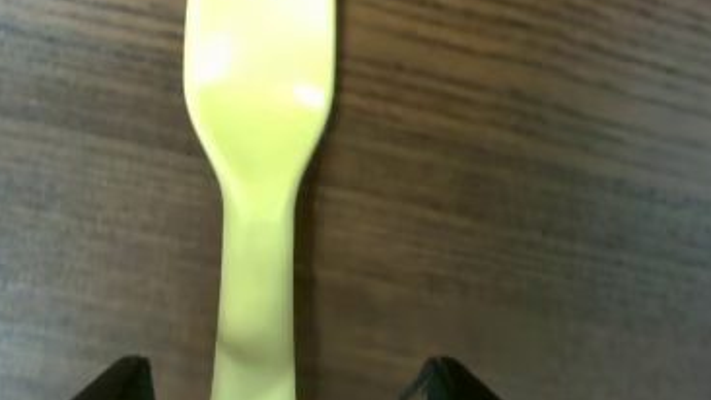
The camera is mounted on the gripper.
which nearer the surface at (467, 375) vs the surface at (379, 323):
surface at (467, 375)
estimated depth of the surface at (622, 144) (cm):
12.5
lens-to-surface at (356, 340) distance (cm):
12.8
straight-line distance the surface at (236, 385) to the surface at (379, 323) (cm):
3.1
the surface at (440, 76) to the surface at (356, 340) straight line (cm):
5.4
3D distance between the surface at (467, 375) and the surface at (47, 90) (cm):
8.4
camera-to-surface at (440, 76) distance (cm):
11.6
